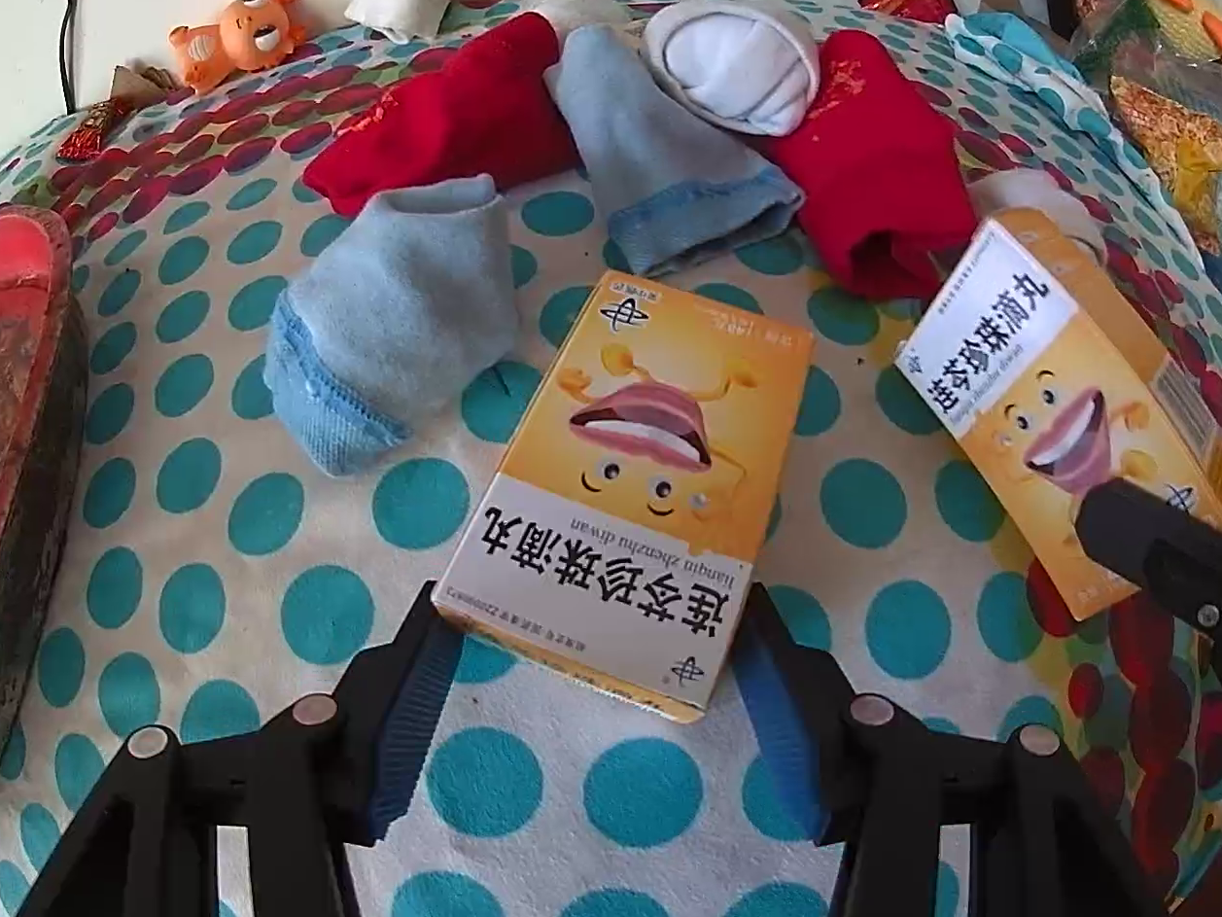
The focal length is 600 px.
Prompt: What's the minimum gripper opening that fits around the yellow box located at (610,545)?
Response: 51 millimeters

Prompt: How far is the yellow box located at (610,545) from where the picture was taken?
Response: 104 millimeters

